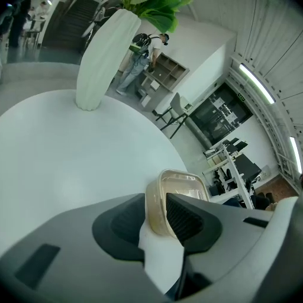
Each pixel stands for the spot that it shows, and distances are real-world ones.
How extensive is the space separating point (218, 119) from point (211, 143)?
1.31 metres

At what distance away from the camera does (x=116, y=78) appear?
71.47 inches

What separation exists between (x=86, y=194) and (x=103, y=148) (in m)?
0.09

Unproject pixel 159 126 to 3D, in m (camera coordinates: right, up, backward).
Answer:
(0.206, 0.616, -2.135)

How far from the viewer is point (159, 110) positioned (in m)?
2.22

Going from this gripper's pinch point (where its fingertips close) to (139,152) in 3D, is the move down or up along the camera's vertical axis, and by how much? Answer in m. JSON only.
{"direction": "up", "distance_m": 0.050}

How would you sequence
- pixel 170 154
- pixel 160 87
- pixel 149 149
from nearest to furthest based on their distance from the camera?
pixel 149 149, pixel 170 154, pixel 160 87

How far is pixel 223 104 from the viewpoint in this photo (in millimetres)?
3266

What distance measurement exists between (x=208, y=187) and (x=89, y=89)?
2.66 meters

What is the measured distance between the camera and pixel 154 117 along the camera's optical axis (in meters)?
2.25

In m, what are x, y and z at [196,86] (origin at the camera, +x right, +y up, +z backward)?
(1.243, 1.864, -2.026)

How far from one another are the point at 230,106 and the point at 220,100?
0.59 meters

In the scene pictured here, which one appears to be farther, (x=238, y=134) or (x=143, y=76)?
(x=238, y=134)

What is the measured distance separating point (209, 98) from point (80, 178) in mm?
5211

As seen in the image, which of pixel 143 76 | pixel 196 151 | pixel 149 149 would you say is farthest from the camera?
pixel 196 151

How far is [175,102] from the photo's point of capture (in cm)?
154.4

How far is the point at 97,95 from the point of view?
17.7 cm

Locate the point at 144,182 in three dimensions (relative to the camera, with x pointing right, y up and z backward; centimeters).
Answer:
(-1.5, -6.6, -18.6)

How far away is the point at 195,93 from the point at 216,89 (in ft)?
7.15

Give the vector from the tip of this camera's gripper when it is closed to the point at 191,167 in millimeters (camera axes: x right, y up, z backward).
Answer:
(994, -344, -1986)

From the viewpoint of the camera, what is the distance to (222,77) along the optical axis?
236.3 centimetres

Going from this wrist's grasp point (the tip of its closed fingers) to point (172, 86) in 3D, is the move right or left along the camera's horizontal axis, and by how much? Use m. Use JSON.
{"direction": "right", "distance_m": 0.450}

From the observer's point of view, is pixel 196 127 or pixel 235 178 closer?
pixel 235 178

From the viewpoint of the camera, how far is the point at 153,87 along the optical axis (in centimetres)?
165.1

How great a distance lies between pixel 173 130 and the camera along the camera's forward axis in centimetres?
245.2

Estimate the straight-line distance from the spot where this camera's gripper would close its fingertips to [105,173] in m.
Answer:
0.11

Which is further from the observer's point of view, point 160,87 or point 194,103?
point 194,103
